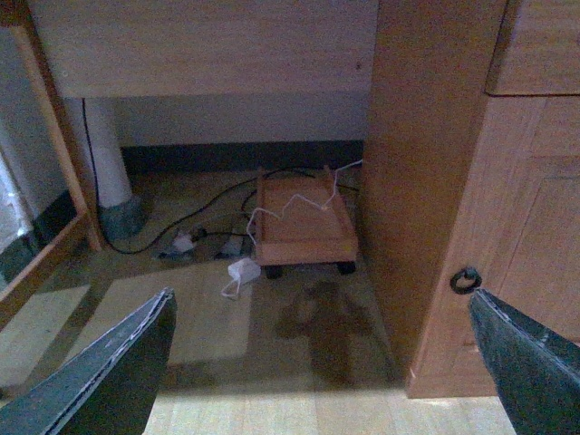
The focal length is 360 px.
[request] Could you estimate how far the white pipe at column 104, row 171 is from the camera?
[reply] Looking through the camera, the white pipe at column 104, row 171 is about 98 centimetres away.
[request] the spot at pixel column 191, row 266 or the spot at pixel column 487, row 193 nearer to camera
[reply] From the camera's viewpoint, the closer of the spot at pixel column 191, row 266 and the spot at pixel column 487, row 193 is the spot at pixel column 487, row 193.
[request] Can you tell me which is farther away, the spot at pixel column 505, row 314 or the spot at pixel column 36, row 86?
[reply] Of the spot at pixel column 505, row 314 and the spot at pixel column 36, row 86, the more distant from the viewpoint is the spot at pixel column 36, row 86.
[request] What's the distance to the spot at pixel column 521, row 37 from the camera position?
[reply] Along the camera's viewing axis, the spot at pixel column 521, row 37 is 33 centimetres out.
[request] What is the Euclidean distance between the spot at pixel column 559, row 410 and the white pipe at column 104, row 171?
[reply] The distance from the spot at pixel column 559, row 410 to the white pipe at column 104, row 171 is 108 centimetres.
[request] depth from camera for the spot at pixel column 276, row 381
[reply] Along the camera's viewing axis, the spot at pixel column 276, row 381 is 69 centimetres out.
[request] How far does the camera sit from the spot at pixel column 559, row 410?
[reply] Relative to the camera, the spot at pixel column 559, row 410 sits at a depth of 7 centimetres.
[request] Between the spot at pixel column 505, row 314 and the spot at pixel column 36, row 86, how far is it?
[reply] The distance from the spot at pixel column 36, row 86 to the spot at pixel column 505, row 314 is 96 centimetres.
